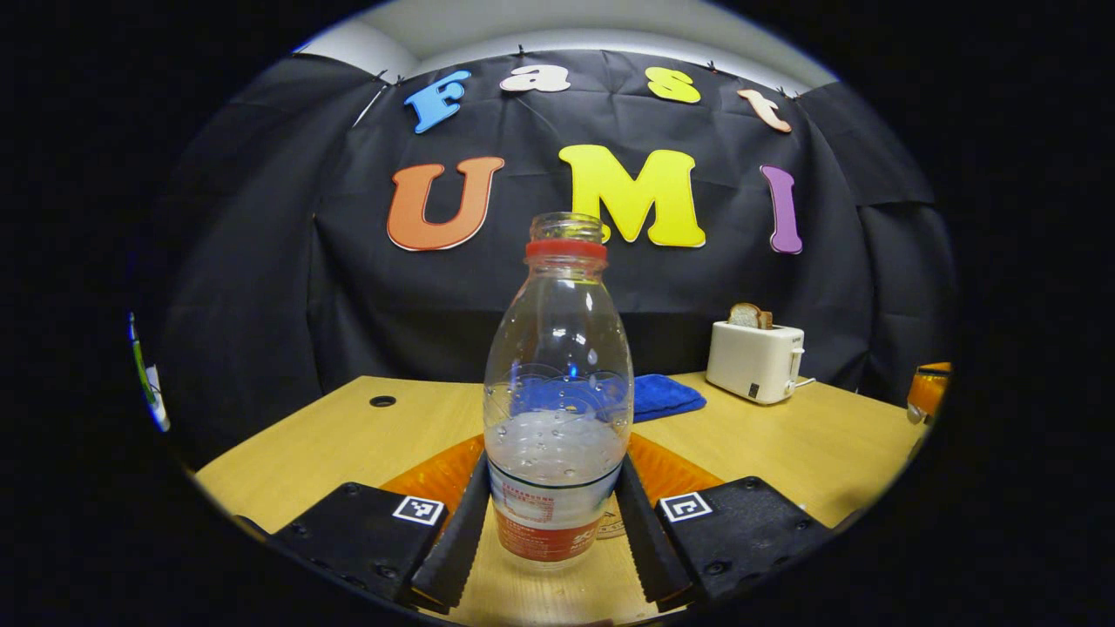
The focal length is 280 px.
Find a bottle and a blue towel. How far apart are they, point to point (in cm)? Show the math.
Bottle: at (559, 380), depth: about 8.6 cm
Blue towel: at (664, 397), depth: about 42.3 cm
Difference across the image: about 22.4 cm
Depth difference = 42.3 - 8.6 = 33.7 cm
Distance = sqrt(difference across the image^2 + depth difference^2) = sqrt(22.4^2 + 33.7^2) = 40.5 cm
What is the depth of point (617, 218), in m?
0.55
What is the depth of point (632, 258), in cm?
55.7
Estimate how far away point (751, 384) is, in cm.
41.1
